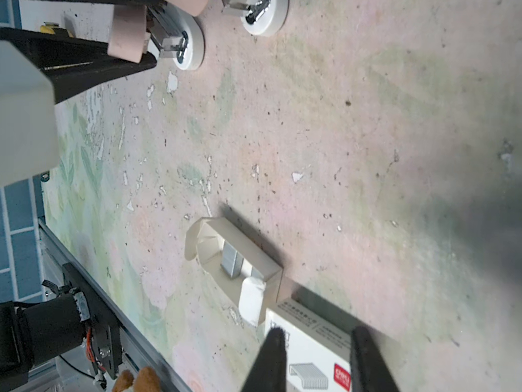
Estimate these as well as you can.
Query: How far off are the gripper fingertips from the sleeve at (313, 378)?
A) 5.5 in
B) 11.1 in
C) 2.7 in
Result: C
